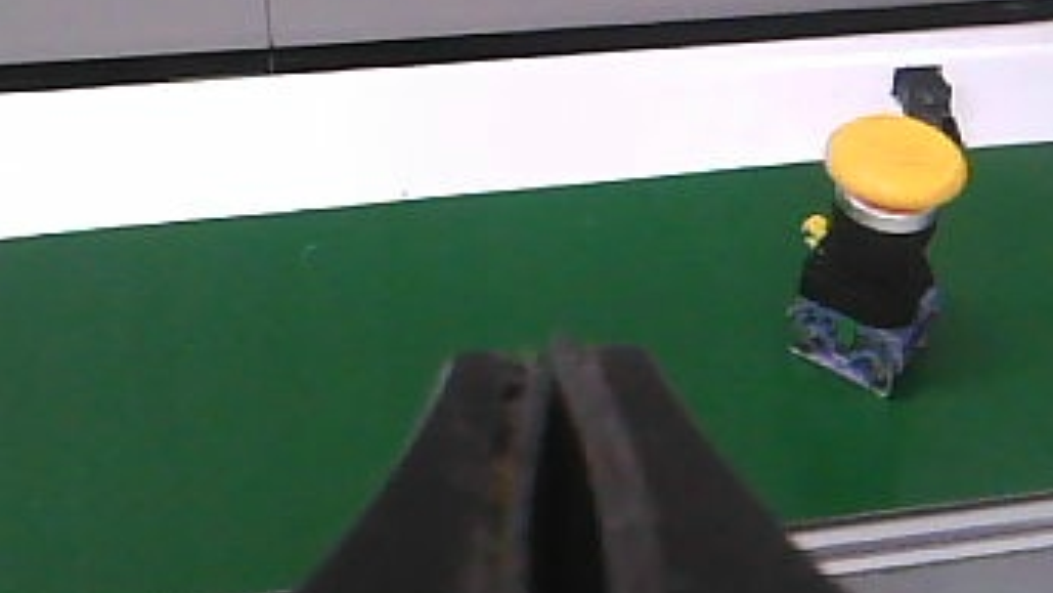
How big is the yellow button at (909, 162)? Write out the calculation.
Physical size ≈ 3.6 cm
Edge pixels: (827, 162), (965, 162)
Size in the image = 965 − 827 = 138 px
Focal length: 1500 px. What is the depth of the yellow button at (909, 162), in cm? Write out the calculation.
Depth = focal length × physical size ÷ size in the image = 1500 × 3.6 ÷ 138 = 39.1 cm
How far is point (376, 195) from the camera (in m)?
0.609
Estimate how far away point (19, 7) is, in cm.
64.5
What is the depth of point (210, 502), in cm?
39.7
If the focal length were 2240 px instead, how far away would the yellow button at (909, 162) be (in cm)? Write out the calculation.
Depth = focal length × physical size ÷ size in the image = 2240 × 3.6 ÷ 138 = 58.4 cm
